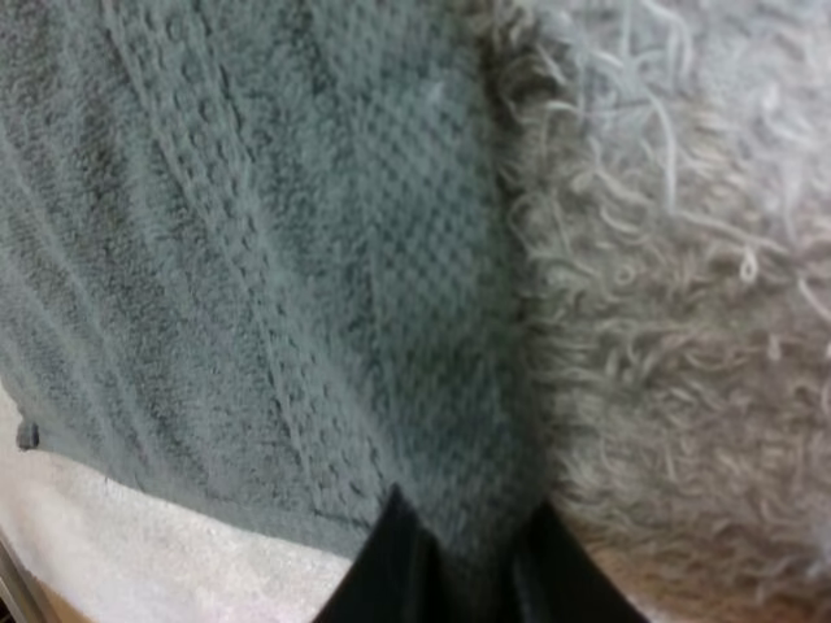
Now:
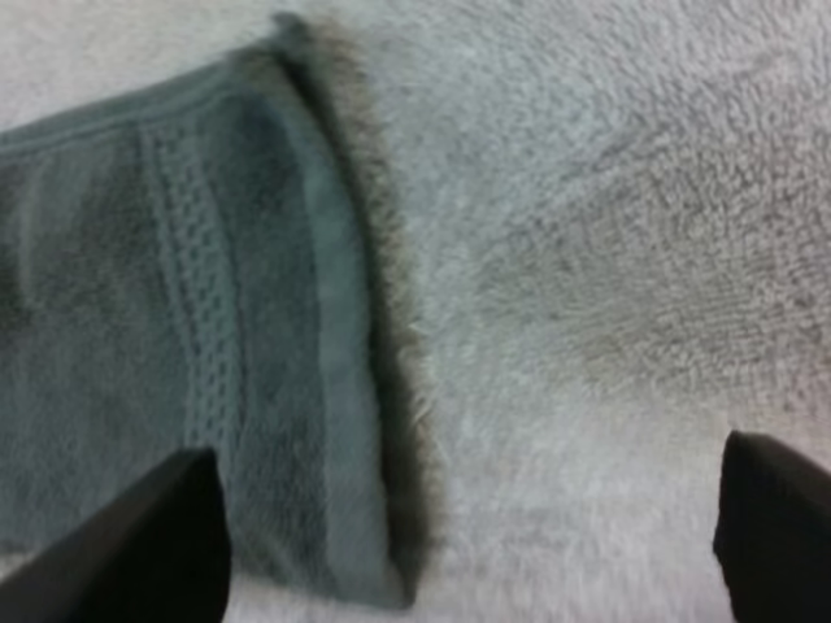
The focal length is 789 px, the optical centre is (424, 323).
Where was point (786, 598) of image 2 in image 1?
on the gripper
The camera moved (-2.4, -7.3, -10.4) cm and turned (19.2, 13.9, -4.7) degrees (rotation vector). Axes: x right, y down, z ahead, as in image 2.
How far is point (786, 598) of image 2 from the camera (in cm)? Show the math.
Same point in image 1: it moves with the camera, so can't triangulate
Estimated depth: about 9.4 cm
